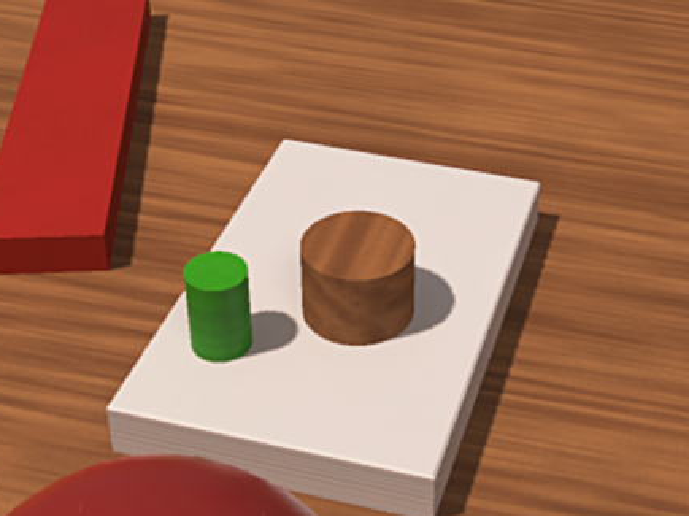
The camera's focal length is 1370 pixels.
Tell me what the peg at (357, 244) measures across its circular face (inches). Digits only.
0.8

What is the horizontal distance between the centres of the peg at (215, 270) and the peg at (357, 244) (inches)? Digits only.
1.0

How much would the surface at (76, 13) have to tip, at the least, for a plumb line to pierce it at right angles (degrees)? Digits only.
0

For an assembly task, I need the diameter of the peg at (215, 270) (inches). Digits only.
0.4

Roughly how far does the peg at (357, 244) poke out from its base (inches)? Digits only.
0.6

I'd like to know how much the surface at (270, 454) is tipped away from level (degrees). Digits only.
90

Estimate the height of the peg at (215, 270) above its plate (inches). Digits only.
0.7

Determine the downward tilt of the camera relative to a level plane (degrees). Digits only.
38

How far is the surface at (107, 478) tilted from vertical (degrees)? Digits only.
66

